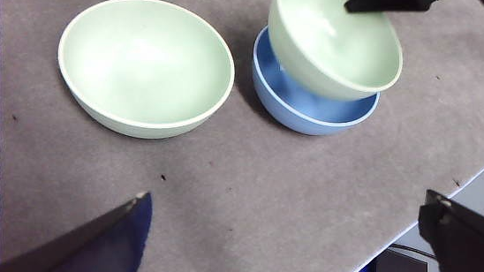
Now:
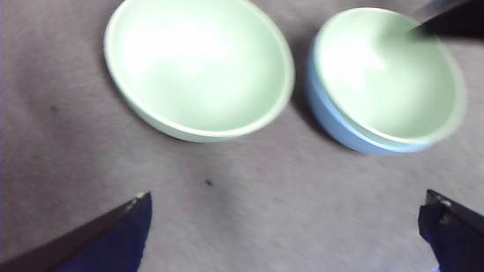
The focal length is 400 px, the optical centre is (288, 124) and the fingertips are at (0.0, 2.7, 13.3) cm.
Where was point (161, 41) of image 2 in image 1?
[114, 53]
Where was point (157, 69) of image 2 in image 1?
[112, 78]
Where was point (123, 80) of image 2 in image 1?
[77, 88]
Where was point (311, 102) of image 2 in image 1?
[255, 88]
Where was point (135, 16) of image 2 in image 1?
[86, 31]
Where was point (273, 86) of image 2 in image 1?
[219, 82]
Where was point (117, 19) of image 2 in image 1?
[69, 35]
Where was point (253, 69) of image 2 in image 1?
[199, 70]
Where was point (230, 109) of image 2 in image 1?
[181, 105]
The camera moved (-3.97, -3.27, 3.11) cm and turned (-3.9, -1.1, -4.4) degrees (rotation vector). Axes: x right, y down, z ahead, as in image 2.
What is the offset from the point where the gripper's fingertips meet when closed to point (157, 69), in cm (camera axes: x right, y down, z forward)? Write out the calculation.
Same point in image 1: (112, 78)
Lens distortion: small
Corrected for the turn = (112, 78) rotated by (3.9, 1.1, 4.4) degrees = (124, 37)
Parallax in x = 124 − 157 = -33 px
Pixels from centre = 124 − 288 = -164 px
Depth = (focal length × move right − pixels from centre × move ahead) ÷ parallax = (400 × (-3.97) − (-164) × 3.11) ÷ (-33) = (-1588 − (-510.04)) ÷ (-33) = -1077.96 ÷ (-33) = 32.7 cm
Right of the camera = (x − centre x) × depth ÷ focal length = (157 − 288) × 32.7 ÷ 400 = -10.7 cm
Down from the camera = (y − centre y) × depth ÷ focal length = (69 − 124) × 32.7 ÷ 400 = -4.5 cm
Offset = (right, down, depth) − fingertips = (-10.7, -4.5, 32.7) − (0.0, 2.7, 13.3) = (-10.7, -7.2, 19.4) cm
Between the fingers? no
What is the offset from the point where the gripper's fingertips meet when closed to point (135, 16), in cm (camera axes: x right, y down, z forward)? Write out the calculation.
Same point in image 1: (86, 31)
Lens distortion: small
Corrected for the turn = (86, 31) rotated by (3.9, 1.1, 4.4) degrees = (101, -12)
Parallax in x = 101 − 135 = -34 px
Pixels from centre = 101 − 288 = -187 px
Depth = (focal length × move right − pixels from centre × move ahead) ÷ parallax = (400 × (-3.97) − (-187) × 3.11) ÷ (-34) = (-1588 − (-581.57)) ÷ (-34) = -1006.43 ÷ (-34) = 29.6 cm
Right of the camera ≈ -11.2 cm
Down from the camera ≈ -8.0 cm
Offset = (right, down, depth) − fingertips = (-11.2, -8.0, 29.6) − (0.0, 2.7, 13.3) = (-11.2, -10.7, 16.3) cm
Between the fingers? no
